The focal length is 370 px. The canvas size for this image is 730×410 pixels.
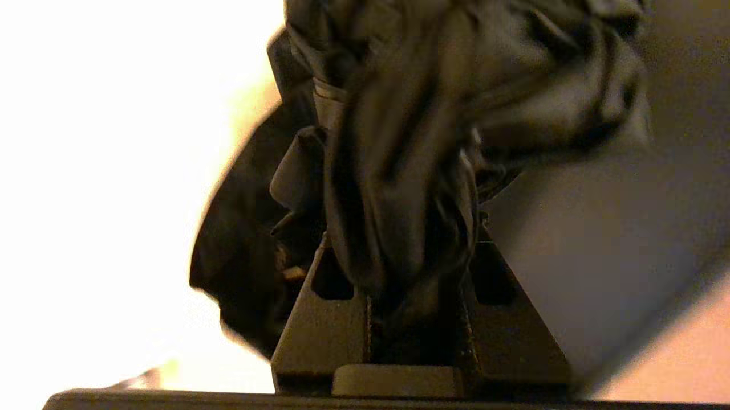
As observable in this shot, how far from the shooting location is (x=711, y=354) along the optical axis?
0.329 metres

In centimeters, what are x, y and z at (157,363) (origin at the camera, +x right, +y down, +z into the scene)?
(-20.4, 15.2, 35.3)

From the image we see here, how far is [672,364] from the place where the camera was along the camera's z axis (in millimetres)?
353

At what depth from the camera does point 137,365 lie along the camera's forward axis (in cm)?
35.1

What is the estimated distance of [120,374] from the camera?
1.149 ft

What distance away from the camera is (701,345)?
0.334 m

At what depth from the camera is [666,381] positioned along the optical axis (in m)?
0.358

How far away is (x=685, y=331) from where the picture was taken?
346 millimetres

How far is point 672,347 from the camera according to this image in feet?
1.162

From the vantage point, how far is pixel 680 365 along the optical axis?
0.347 meters
